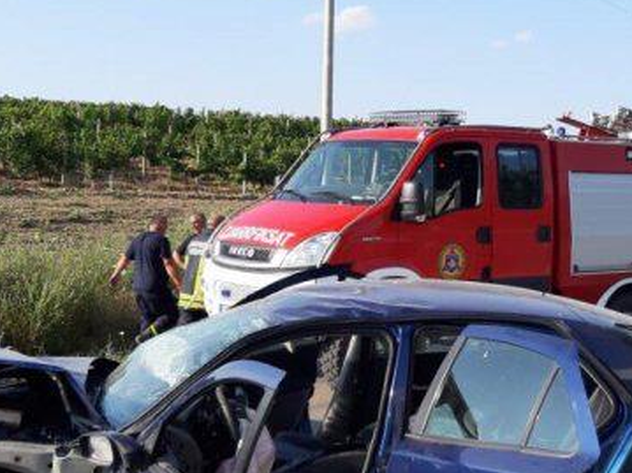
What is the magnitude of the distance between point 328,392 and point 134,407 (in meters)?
1.11

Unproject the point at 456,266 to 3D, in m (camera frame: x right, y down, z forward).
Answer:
(1.27, 0.27, 8.90)

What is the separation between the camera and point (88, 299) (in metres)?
11.0

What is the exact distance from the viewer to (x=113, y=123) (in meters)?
47.1

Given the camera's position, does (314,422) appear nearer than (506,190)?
Yes

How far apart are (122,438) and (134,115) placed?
4709 centimetres

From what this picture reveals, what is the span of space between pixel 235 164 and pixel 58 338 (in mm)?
32478

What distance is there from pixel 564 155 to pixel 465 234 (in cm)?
166

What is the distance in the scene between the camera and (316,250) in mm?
8371

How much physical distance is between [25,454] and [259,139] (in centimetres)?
4065

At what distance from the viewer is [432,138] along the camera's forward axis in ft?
29.4

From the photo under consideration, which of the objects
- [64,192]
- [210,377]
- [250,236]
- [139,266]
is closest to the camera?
[210,377]

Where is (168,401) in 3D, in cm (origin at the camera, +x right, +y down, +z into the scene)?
(-57, 64, 396)

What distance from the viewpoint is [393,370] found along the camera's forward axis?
408 cm

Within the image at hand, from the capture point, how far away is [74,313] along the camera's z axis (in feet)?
34.9

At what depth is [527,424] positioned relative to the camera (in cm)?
401

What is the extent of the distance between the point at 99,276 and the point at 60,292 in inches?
52.4

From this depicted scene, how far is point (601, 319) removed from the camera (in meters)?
4.47

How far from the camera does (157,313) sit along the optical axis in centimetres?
1105

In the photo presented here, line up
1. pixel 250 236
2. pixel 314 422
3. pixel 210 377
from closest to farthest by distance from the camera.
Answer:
pixel 210 377 → pixel 314 422 → pixel 250 236

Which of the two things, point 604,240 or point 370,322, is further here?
point 604,240

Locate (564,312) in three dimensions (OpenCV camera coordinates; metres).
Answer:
(1.11, 0.34, 4.39)

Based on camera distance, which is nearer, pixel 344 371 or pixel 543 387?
pixel 543 387
